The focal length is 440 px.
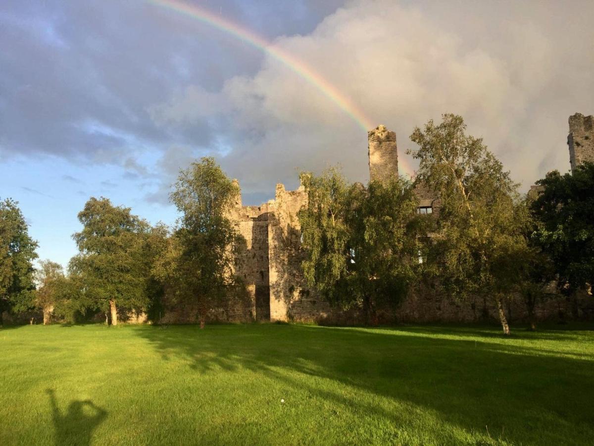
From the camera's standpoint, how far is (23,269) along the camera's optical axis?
36.5m

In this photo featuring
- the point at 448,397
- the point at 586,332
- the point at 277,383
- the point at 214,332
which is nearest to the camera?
the point at 448,397

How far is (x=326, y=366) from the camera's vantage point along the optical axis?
11.2 meters

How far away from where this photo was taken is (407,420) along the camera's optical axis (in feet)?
20.6

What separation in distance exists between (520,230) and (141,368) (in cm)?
1789

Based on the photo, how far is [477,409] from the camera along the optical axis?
22.4 ft

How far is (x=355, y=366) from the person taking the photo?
11078 millimetres

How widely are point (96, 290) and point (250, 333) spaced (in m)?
18.4

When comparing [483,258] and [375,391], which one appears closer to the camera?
[375,391]

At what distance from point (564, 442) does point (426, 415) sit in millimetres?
1789

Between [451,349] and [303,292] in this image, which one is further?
[303,292]

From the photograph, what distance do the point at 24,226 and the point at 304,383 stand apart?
38326 mm

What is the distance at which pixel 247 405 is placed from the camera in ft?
24.2

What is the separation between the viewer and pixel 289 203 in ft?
111

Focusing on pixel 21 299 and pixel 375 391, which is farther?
pixel 21 299

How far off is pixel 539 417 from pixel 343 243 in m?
20.2

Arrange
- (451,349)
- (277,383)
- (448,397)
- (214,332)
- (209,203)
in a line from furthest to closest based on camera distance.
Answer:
(209,203), (214,332), (451,349), (277,383), (448,397)

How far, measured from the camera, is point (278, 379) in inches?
373

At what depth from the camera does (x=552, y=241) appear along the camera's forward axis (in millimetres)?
18297

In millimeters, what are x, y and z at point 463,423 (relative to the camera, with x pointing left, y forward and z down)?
(-2333, 6145, 2813)

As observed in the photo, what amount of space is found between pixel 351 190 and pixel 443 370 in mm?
18565

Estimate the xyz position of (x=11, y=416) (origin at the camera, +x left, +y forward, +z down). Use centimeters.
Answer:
(462, 707, 313)

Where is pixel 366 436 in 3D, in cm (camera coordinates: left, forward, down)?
(-91, 575, 280)
